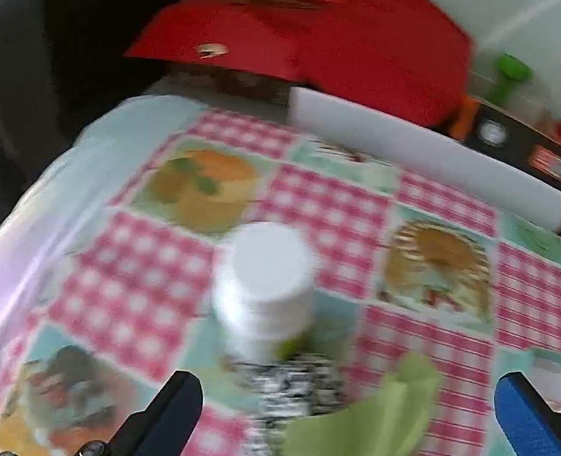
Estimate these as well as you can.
Tell me whether the black-and-white scrunchie near 290,387 is closer to the camera than the white-capped bottle near 264,294. (yes/no)
No.
i need the depth for the crumpled green cloth near 359,451
Give it in centimetres. Reply in plain English.
About 19 cm from the camera.
Which lies at the greater depth: point 444,87 or point 108,286? Reply in plain English.
Point 444,87 is deeper.
